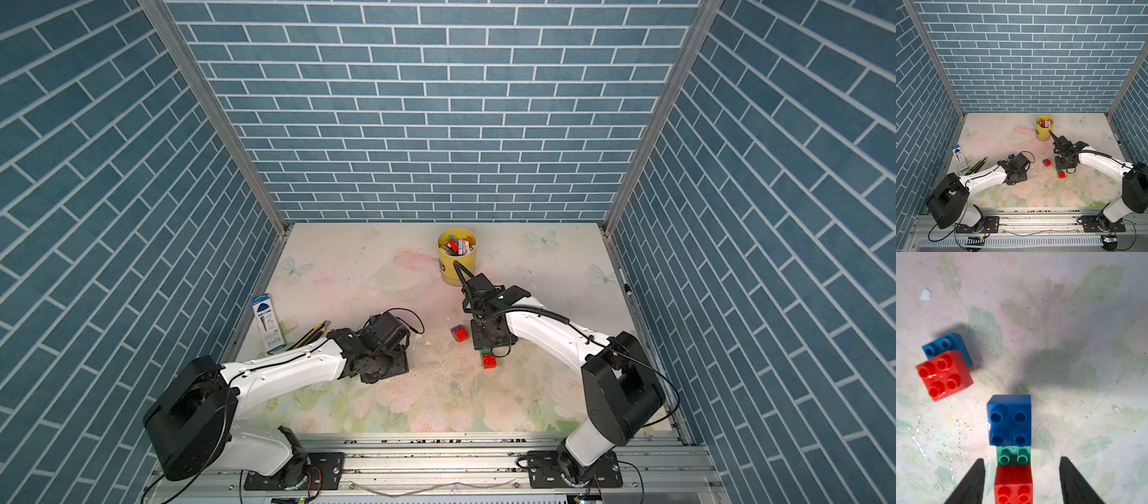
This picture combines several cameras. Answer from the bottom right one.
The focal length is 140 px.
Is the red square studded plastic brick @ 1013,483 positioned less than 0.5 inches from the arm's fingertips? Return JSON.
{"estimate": false}
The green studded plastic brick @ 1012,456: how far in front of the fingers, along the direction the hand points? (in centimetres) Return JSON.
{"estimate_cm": 2.4}
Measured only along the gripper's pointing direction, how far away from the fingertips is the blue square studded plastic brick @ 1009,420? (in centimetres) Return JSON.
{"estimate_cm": 1.5}
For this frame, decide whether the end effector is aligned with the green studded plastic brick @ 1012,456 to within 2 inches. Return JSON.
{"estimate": true}
